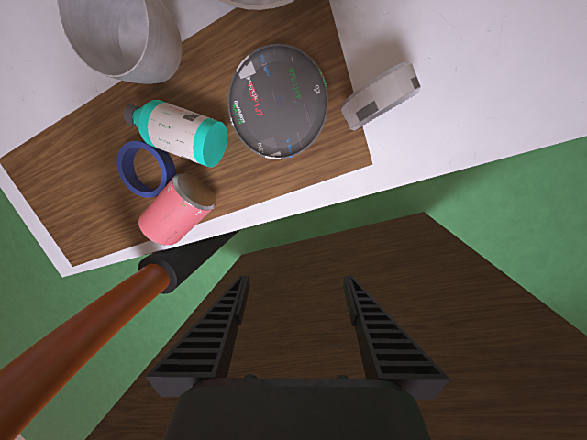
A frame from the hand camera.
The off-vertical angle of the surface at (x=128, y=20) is 90°.
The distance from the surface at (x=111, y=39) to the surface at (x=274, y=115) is 26.4 centimeters.
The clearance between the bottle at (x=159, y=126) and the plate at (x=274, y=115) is 1.0 centimeters.
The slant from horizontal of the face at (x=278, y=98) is 0°.
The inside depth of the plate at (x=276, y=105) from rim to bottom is 1.2 centimeters.
